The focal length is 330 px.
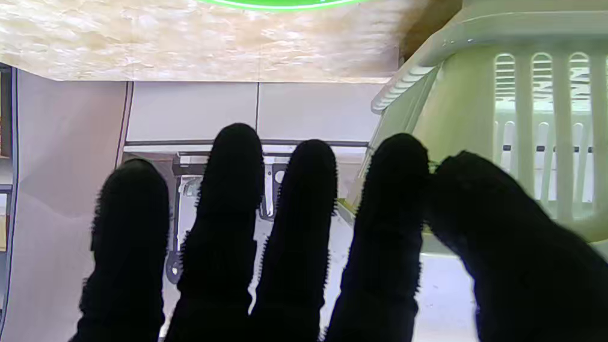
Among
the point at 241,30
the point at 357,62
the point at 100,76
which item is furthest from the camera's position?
the point at 100,76

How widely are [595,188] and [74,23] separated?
1.553 ft

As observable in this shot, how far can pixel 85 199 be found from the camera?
553 mm

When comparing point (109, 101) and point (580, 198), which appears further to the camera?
point (109, 101)

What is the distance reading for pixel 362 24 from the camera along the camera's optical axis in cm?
34.8

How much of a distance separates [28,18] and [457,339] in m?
0.730

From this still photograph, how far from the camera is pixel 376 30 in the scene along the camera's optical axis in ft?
1.187

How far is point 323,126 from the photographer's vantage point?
1.867 feet

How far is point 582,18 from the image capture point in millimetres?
199

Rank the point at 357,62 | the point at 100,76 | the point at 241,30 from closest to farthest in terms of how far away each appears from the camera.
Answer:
the point at 241,30, the point at 357,62, the point at 100,76

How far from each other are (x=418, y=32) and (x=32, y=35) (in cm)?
44.9

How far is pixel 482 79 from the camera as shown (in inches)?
8.44

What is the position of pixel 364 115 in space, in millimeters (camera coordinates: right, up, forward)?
(99, 94, 569)

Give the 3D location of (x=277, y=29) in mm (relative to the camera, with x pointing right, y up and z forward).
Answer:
(-30, 155, 361)

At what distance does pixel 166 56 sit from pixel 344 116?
297 mm

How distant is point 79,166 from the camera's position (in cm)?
55.8

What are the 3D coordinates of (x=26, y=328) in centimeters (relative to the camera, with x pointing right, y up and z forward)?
(-51.0, -29.0, 54.5)

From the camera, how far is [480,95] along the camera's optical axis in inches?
8.42

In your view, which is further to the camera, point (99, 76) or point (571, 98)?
point (99, 76)

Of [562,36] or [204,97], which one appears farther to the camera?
[204,97]

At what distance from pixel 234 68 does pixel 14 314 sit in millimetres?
600

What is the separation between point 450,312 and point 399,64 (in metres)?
0.399

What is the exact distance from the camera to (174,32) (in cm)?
36.8
